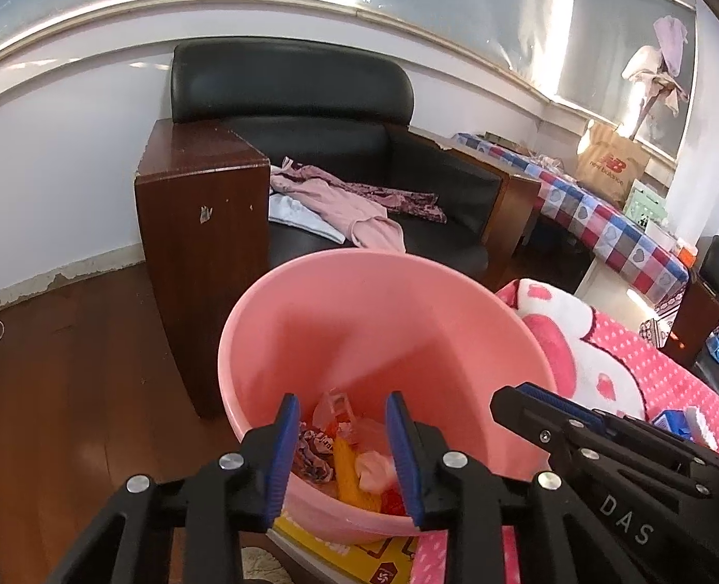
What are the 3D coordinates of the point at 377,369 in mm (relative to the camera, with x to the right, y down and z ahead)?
(20, 84, 339)

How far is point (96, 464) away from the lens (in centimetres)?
45.3

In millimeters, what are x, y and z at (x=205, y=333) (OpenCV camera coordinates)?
(-255, 65, 483)

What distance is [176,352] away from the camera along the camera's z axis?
1.566ft

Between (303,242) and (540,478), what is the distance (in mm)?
558

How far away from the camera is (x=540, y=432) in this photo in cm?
10.6

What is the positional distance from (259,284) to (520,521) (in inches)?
7.87

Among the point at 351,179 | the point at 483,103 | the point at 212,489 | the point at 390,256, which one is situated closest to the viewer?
the point at 212,489

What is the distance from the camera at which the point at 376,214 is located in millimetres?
670

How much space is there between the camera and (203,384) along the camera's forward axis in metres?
0.55

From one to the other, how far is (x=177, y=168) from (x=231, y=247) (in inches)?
5.46

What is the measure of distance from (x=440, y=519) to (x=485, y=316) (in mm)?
221

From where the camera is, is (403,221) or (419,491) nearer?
(419,491)

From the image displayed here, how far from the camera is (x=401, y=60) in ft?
3.52

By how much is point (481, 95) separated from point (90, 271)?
6.569ft

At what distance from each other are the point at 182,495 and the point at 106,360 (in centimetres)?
91.1

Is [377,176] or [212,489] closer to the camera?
[212,489]

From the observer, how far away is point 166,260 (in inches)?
14.79

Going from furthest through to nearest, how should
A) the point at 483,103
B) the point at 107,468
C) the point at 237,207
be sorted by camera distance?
1. the point at 483,103
2. the point at 107,468
3. the point at 237,207

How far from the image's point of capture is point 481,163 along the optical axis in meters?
0.71

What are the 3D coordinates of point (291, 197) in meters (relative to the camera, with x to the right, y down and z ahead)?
(-0.147, -0.209, 0.670)

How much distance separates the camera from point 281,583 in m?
0.33

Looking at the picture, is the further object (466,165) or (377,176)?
(377,176)
